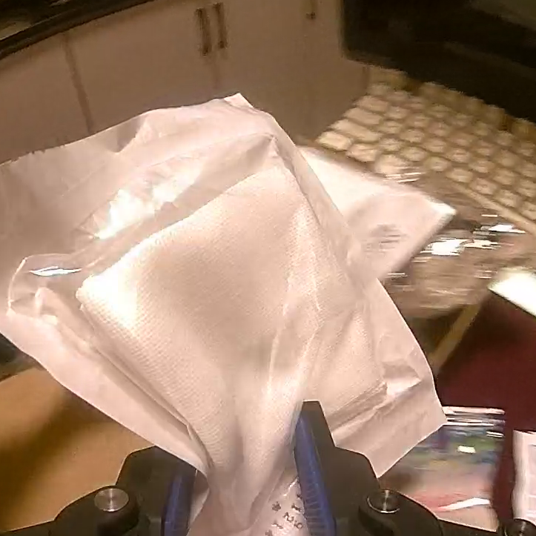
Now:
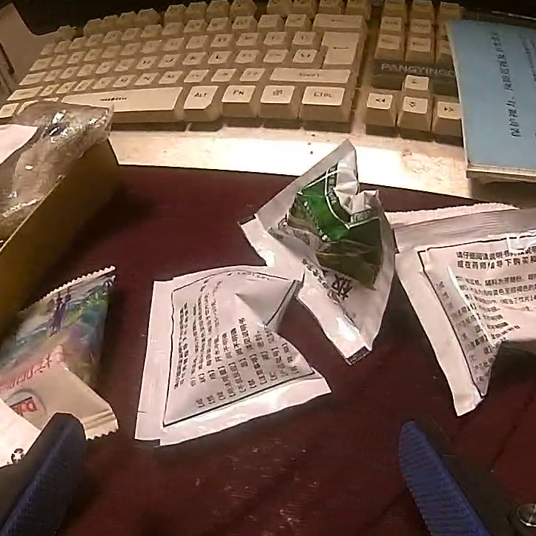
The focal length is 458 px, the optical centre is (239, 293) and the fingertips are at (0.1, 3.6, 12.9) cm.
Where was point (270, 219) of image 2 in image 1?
out of view
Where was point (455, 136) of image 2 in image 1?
out of view
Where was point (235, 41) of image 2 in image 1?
out of view
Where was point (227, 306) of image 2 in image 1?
out of view
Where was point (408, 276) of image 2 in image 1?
out of view
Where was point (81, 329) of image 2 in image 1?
[491, 471]
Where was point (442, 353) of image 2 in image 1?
out of view
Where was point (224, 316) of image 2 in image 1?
out of view
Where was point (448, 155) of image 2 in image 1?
out of view
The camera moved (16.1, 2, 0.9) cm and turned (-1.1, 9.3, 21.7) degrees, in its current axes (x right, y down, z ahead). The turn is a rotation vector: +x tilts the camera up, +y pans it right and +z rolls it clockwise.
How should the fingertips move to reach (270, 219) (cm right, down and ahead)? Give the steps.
In image 1: out of view, so can't triangulate
Depth by eye ~ 20.2 cm
Right of the camera = (x - centre x) * depth / focal length = (270 - 239) * 20.2 / 458 = 1.4 cm
Down from the camera = (y - centre y) * depth / focal length = (219 - 293) * 20.2 / 458 = -3.3 cm
Offset = (right, down, depth) - fingertips = (1.4, -3.3, 20.2) - (0.1, 3.6, 12.9) = (1.3, -6.9, 7.3) cm
Is that point where the fingertips would close? no
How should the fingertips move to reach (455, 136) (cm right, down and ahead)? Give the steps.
In image 1: out of view, so can't triangulate
Depth by eye ~ 20.8 cm
Right of the camera ~ 11.2 cm
Down from the camera ~ -8.1 cm
Offset = (right, down, depth) - fingertips = (11.2, -8.1, 20.8) - (0.1, 3.6, 12.9) = (11.1, -11.7, 7.9) cm
Is that point where the fingertips would close? no
